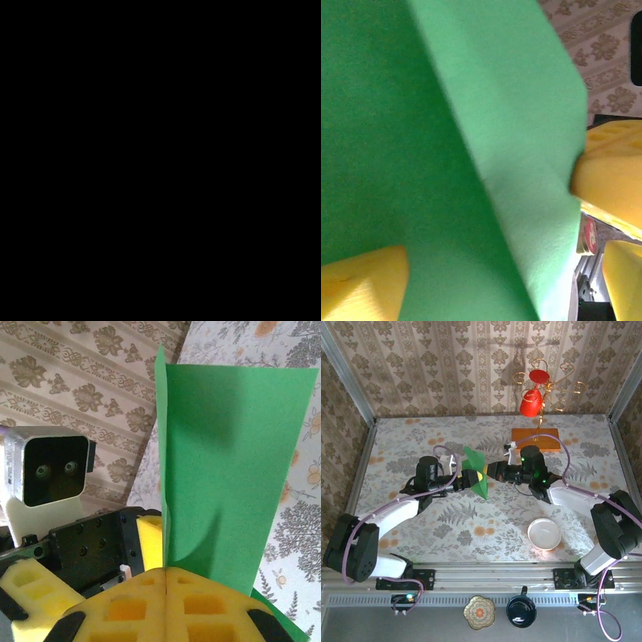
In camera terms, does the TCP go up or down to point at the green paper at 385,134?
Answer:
Up
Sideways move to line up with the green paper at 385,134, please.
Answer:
1.6 in left
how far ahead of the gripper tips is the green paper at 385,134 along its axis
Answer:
~0.5 in
